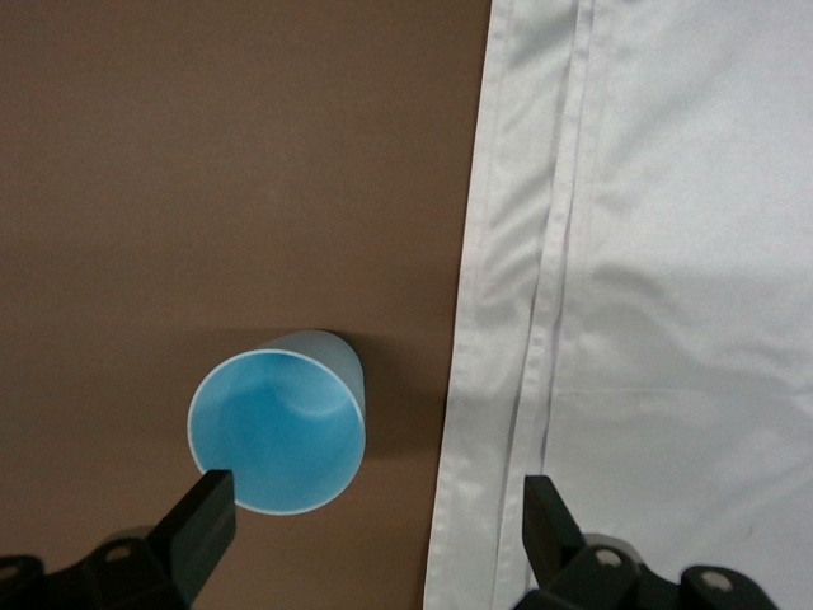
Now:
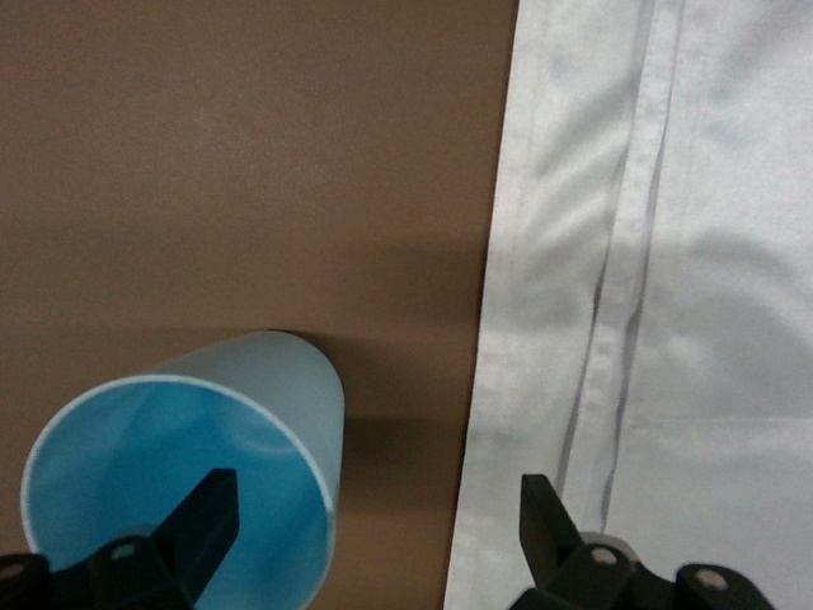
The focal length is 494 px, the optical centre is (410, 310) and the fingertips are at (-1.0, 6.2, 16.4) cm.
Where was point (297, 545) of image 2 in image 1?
[338, 462]
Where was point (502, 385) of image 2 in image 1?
[470, 367]
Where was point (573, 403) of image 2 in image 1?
[518, 379]
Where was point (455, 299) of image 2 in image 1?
[438, 307]
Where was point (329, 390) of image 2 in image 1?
[356, 369]
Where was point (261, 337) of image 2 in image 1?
[308, 333]
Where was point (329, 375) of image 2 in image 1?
[355, 360]
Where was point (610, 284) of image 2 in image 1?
[540, 298]
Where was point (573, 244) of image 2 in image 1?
[515, 272]
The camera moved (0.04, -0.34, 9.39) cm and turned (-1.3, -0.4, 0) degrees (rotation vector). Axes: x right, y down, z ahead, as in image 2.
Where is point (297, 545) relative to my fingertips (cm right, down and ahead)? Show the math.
Same point in image 1: (338, 462)
Lens distortion: small
With the camera's turn undone = (338, 462) rotated by (1.3, 0.4, 0) degrees = (342, 450)
Disparity in y = 450 - 545 = -95 px
Pixels from centre = 450 - 310 = 140 px
Depth = (focal length × move down - pixels from centre × move ahead) / disparity = (494 × (-0.34) - 140 × 9.39) / (-95) = (-167.96 - 1314.6) / (-95) = -1482.56 / (-95) = 15.6 cm
Right of the camera = (x - centre x) × depth / focal length = (297 - 410) × 15.6 / 494 = -3.6 cm
Down from the camera = (y - centre y) × depth / focal length = (545 - 310) × 15.6 / 494 = 7.4 cm
From the fingertips = (right, down, depth) - fingertips = (-3.6, 7.4, 15.6) - (-1.0, 6.2, 16.4) = (-2.6, 1.2, -0.8) cm
Between the fingers? maybe
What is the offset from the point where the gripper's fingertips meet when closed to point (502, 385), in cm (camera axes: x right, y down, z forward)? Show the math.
Same point in image 1: (470, 367)
Lens distortion: small
With the camera's turn undone = (470, 367) rotated by (1.3, 0.4, 0) degrees = (473, 356)
Disparity in x = 473 - 502 = -29 px
Pixels from centre = 473 - 410 = 63 px
Depth = (focal length × move right - pixels from centre × move ahead) / disparity = (494 × 0.04 - 63 × 9.39) / (-29) = (19.76 - 591.57) / (-29) = -571.81 / (-29) = 19.7 cm
Right of the camera = (x - centre x) × depth / focal length = (502 - 410) × 19.7 / 494 = 3.7 cm
Down from the camera = (y - centre y) × depth / focal length = (385 - 310) × 19.7 / 494 = 3.0 cm
From the fingertips = (right, down, depth) - fingertips = (3.7, 3.0, 19.7) - (-1.0, 6.2, 16.4) = (4.7, -3.2, 3.3) cm
Between the fingers? no
